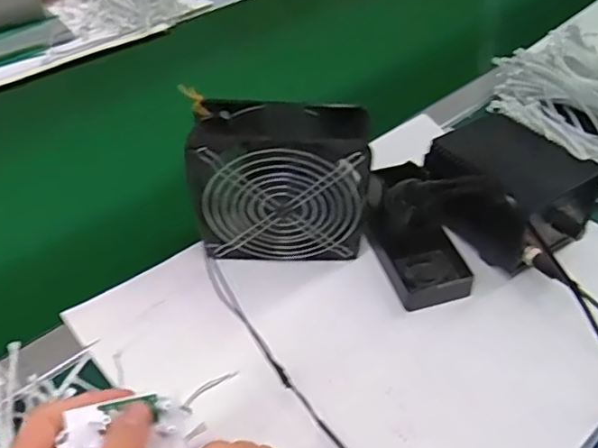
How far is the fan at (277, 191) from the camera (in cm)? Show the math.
Edge pixels: (186, 180), (370, 180)
True span: about 17.1 cm
Span in the image = 370 - 186 = 184 px
Focal length: about 570 px
Distance from the camera = focal length * true span / span in the image = 570 * 17.1 / 184 = 53.0 cm
